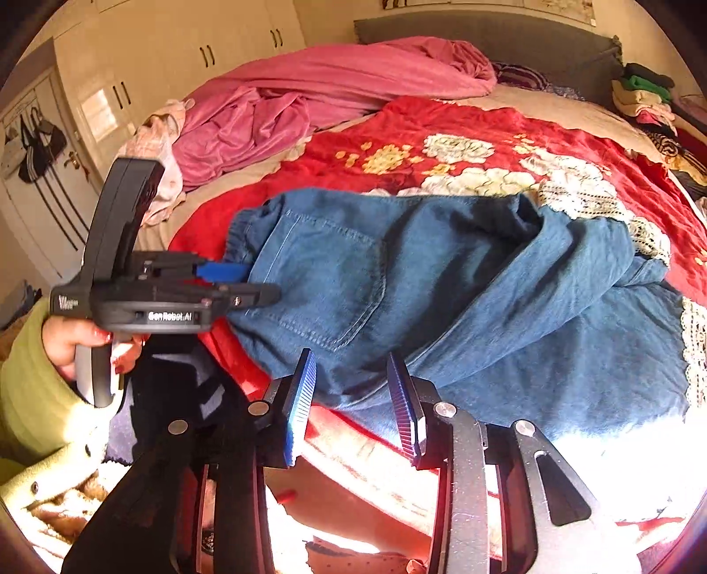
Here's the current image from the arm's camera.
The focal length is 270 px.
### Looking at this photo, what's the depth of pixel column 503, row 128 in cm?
42.4cm

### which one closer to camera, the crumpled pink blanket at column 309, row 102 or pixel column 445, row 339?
pixel column 445, row 339

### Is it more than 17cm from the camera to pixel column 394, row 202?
yes

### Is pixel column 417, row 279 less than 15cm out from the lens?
no

